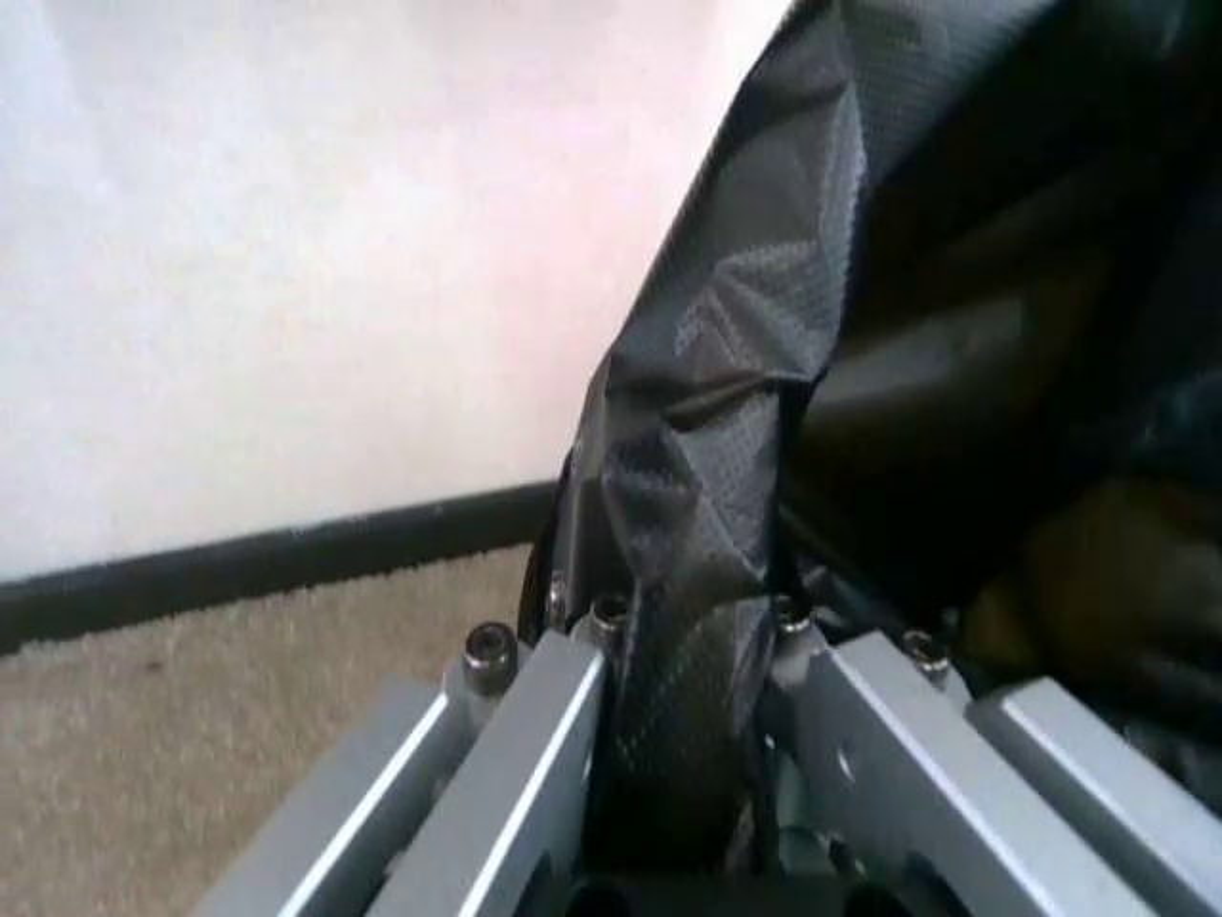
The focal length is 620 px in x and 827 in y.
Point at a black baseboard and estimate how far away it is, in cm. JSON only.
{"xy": [62, 606], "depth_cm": 41.8}
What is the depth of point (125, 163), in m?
0.286
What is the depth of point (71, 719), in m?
0.414
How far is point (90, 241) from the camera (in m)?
0.300
